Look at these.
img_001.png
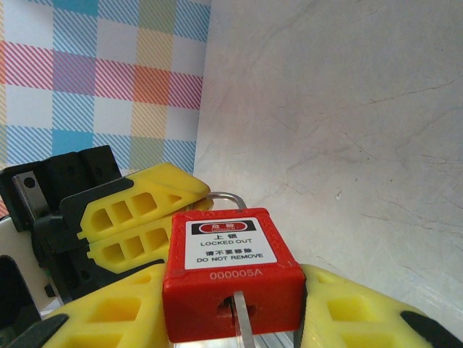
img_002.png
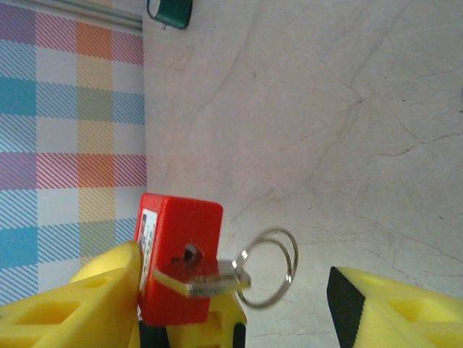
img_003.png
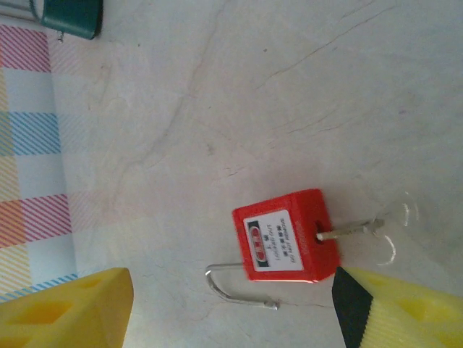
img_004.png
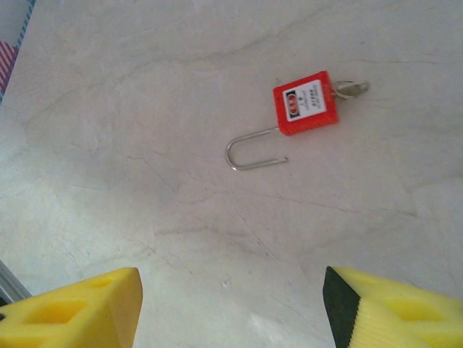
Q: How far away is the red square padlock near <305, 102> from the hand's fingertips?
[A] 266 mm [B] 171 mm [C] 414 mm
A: B
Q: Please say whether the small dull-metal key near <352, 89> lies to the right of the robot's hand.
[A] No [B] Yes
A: B
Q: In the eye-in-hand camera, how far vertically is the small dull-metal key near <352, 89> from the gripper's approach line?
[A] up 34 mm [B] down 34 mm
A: A
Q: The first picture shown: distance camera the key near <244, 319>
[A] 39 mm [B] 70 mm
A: B
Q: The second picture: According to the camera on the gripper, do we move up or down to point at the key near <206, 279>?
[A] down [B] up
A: B
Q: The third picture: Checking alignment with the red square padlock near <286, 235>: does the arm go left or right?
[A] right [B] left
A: A
